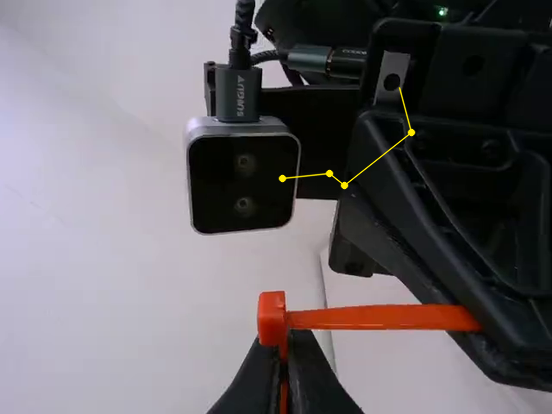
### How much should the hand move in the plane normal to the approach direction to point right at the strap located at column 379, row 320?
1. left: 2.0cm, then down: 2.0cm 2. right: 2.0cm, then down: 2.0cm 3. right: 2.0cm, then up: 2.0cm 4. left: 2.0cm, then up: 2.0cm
3.

